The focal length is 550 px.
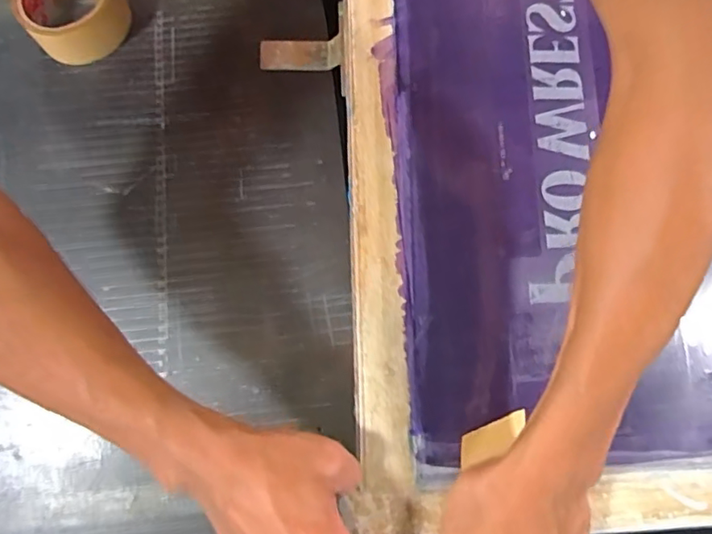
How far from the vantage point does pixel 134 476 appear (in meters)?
0.454

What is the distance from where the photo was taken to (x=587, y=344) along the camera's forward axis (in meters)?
0.309

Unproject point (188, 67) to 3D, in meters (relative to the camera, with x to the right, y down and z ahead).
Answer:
(-0.164, -0.197, 0.526)

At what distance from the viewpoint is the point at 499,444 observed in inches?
15.28

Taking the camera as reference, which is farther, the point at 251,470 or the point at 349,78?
the point at 349,78

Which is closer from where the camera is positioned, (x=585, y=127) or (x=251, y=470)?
(x=251, y=470)

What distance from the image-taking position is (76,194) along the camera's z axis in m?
0.499

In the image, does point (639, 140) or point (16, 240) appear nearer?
point (639, 140)

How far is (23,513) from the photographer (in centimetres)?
44.5

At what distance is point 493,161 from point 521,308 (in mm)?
113

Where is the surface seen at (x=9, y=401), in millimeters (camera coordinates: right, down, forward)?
(-288, 111, 457)

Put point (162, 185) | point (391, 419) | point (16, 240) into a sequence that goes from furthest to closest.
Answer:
point (162, 185)
point (391, 419)
point (16, 240)

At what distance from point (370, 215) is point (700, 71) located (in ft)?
0.719

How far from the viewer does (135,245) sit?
49.2 cm

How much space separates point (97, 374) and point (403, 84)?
294mm

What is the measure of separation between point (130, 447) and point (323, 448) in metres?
0.114

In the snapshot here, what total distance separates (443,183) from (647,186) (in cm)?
15.6

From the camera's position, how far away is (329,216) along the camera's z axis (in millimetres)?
503

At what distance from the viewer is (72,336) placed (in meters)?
0.317

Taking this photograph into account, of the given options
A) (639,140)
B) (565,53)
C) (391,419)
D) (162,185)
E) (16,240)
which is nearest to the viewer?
(639,140)

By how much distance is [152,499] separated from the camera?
17.75 inches

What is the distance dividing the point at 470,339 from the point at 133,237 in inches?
12.19

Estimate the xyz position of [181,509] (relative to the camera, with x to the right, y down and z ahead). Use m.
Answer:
(-0.141, 0.196, 0.453)
